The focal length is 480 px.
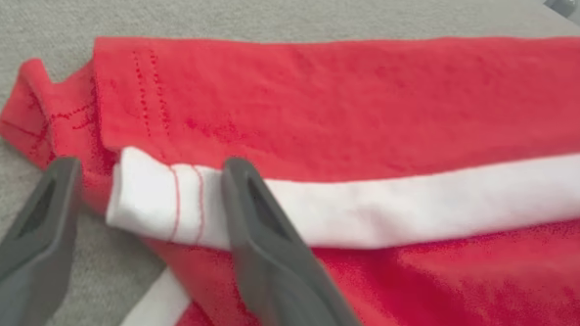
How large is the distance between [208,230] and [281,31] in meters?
0.14

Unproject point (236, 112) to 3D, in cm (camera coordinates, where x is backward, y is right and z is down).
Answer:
(-14.7, -1.6, -1.5)

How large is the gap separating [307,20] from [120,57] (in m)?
0.12

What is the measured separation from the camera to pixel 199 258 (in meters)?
0.11

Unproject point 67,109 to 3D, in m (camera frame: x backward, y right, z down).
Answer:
(-0.126, -0.062, -0.015)

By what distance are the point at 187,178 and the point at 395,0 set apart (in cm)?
24.1

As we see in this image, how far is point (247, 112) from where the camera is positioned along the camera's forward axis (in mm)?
149

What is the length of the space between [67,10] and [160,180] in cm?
10.3

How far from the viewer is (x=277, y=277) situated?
8.1 centimetres

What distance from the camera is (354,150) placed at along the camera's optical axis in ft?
0.51

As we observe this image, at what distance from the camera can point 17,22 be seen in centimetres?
14.9

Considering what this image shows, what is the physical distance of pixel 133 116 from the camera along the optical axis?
0.13 meters

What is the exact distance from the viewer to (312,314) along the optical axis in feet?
0.25

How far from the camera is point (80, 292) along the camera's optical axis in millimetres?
99

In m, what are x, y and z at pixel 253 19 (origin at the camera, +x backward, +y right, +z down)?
(-0.218, -0.016, -0.065)

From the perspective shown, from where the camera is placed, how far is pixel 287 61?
0.568 ft

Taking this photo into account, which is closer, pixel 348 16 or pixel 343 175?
pixel 343 175

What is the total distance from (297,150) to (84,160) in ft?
0.21

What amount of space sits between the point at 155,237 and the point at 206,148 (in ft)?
0.12
